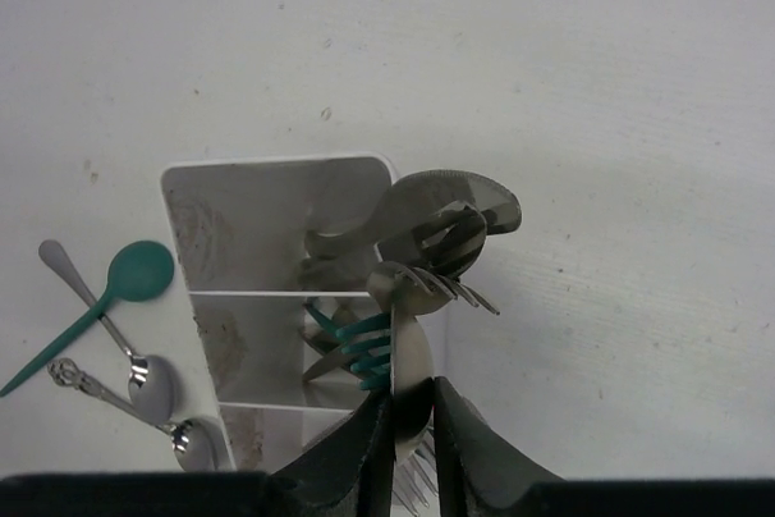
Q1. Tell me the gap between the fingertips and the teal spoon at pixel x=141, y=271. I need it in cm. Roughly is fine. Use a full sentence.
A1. The fingertips are 27 cm from the teal spoon at pixel x=141, y=271.

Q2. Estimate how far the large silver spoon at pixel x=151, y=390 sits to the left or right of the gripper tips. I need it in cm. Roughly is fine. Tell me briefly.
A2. Around 18 cm to the left.

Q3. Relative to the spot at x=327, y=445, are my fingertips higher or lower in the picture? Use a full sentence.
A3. The fingertips are higher in the picture.

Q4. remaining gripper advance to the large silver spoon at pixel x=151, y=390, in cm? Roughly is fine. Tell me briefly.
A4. 9 cm more.

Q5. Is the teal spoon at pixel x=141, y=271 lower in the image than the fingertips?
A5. No.

